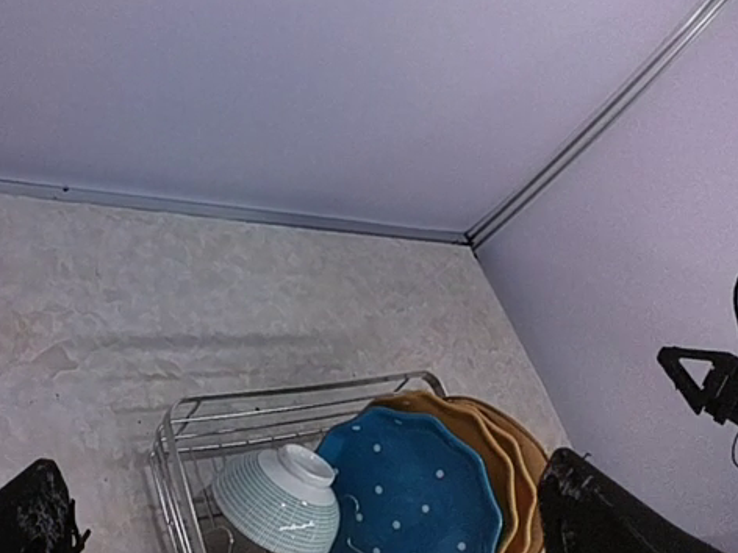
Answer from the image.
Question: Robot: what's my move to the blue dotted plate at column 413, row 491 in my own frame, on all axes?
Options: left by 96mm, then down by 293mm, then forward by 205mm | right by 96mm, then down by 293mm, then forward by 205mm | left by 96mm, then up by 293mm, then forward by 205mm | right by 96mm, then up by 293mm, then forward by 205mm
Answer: right by 96mm, then down by 293mm, then forward by 205mm

